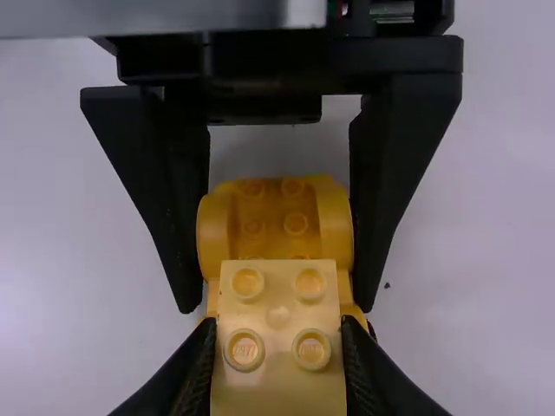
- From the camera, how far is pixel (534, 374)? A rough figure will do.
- 12 centimetres
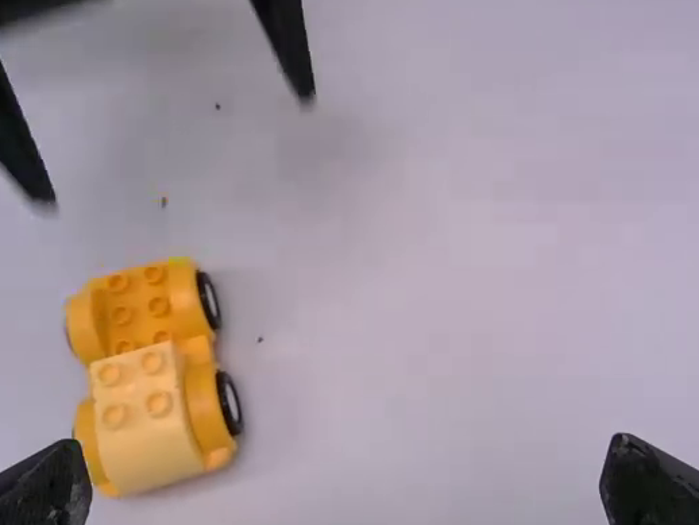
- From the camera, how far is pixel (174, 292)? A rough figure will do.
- 22 centimetres
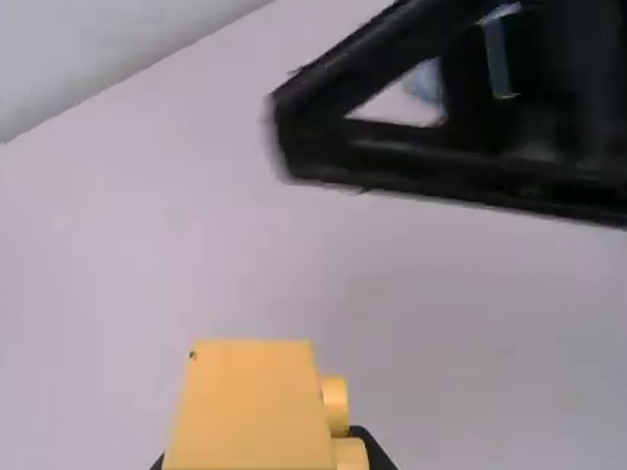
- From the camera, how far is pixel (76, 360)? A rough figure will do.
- 30 centimetres
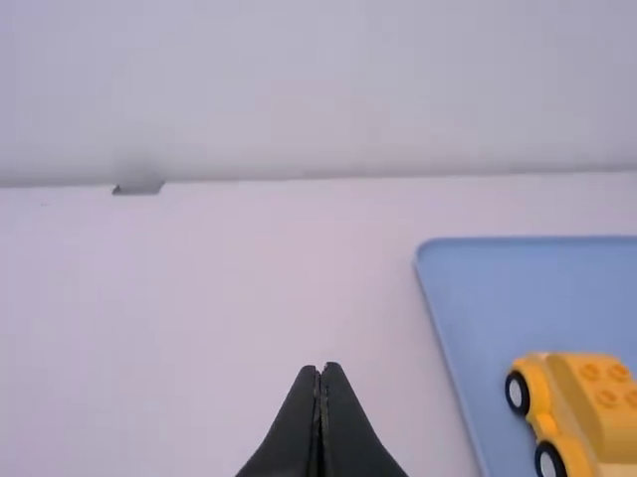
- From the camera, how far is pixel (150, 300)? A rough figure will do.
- 36 centimetres
